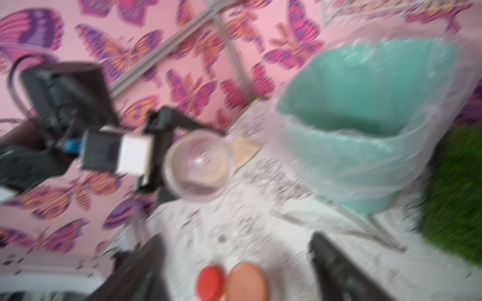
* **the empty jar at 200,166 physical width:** 7 cm
